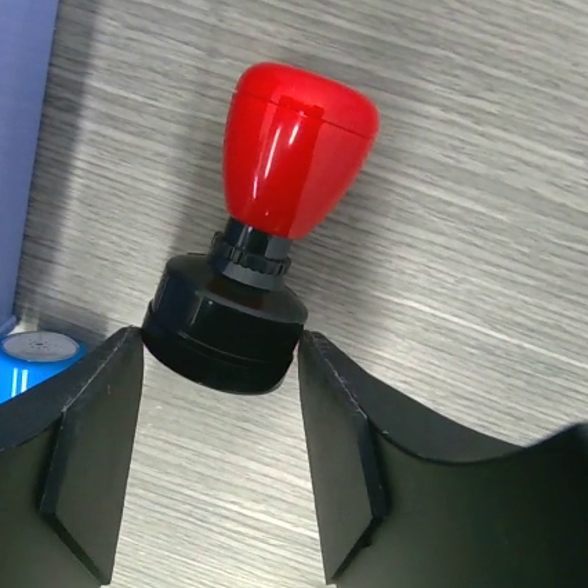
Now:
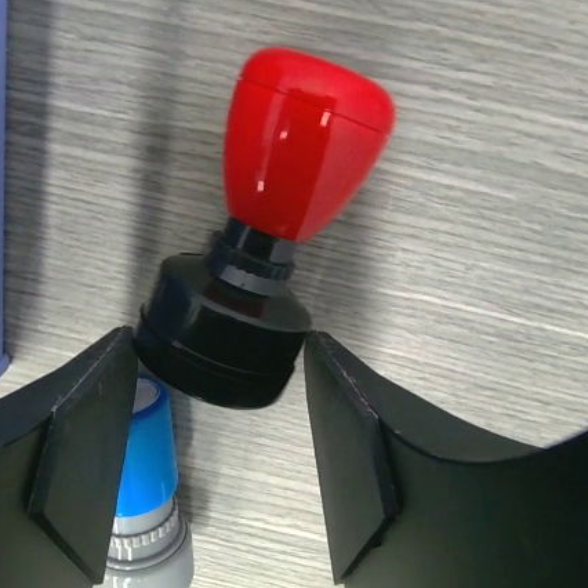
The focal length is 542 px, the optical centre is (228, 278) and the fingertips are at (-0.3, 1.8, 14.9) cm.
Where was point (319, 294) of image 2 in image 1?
[317, 291]
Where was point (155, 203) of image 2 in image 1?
[173, 187]
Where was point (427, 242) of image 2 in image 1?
[422, 252]
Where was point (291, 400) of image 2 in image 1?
[281, 390]
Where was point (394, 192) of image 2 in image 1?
[396, 202]
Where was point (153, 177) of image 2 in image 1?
[175, 162]
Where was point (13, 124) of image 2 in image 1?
[50, 99]
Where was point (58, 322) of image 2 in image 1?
[68, 290]
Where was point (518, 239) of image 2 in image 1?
[506, 259]
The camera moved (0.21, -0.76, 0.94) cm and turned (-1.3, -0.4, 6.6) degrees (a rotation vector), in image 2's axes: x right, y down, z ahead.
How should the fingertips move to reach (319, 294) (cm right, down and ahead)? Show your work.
Same point in image 1: (317, 291)
Lens distortion: small
With the camera's turn undone = (317, 291) rotated by (1.3, 0.4, -6.6) degrees = (321, 268)
Parallax in y = 268 - 294 = -26 px
Pixels from centre = 268 - 278 = -10 px
Depth = (focal length * move down - pixels from centre * move ahead) / parallax = (542 * (-0.76) - (-10) * 0.94) / (-26) = (-411.92 - (-9.4)) / (-26) = -402.52 / (-26) = 15.5 cm
Right of the camera = (x - centre x) * depth / focal length = (319 - 228) * 15.5 / 542 = 2.6 cm
Down from the camera = (y - centre y) * depth / focal length = (294 - 278) * 15.5 / 542 = 0.5 cm
Offset = (right, down, depth) - fingertips = (2.6, 0.5, 15.5) - (-0.3, 1.8, 14.9) = (2.9, -1.3, 0.6) cm
Between the fingers? maybe
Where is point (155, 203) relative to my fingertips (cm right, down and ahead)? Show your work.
Same point in image 1: (173, 187)
Lens distortion: small
With the camera's turn undone = (173, 187) rotated by (1.3, 0.4, -6.6) degrees = (166, 181)
Parallax in y = 181 - 203 = -22 px
Pixels from centre = 181 - 278 = -97 px
Depth = (focal length * move down - pixels from centre * move ahead) / parallax = (542 * (-0.76) - (-97) * 0.94) / (-22) = (-411.92 - (-91.18)) / (-22) = -320.74 / (-22) = 14.6 cm
Right of the camera = (x - centre x) * depth / focal length = (155 - 228) * 14.6 / 542 = -2.0 cm
Down from the camera = (y - centre y) * depth / focal length = (203 - 278) * 14.6 / 542 = -2.0 cm
Offset = (right, down, depth) - fingertips = (-2.0, -2.0, 14.6) - (-0.3, 1.8, 14.9) = (-1.7, -3.8, -0.3) cm
Between the fingers? no
